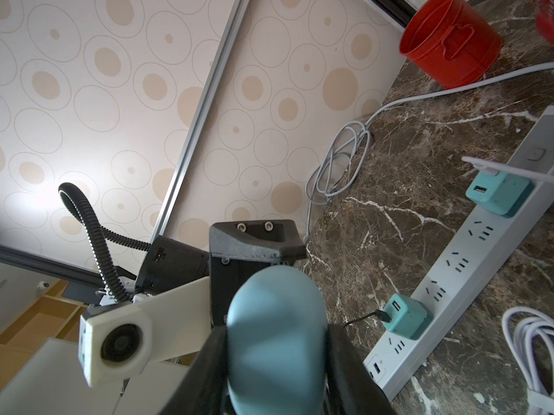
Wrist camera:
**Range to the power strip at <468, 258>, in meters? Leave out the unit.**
0.269

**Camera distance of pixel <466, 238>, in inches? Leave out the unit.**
10.9

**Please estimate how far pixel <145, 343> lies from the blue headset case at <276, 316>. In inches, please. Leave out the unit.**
4.4

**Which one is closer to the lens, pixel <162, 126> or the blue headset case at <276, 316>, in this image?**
blue headset case at <276, 316>

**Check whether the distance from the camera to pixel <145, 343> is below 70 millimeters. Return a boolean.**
false

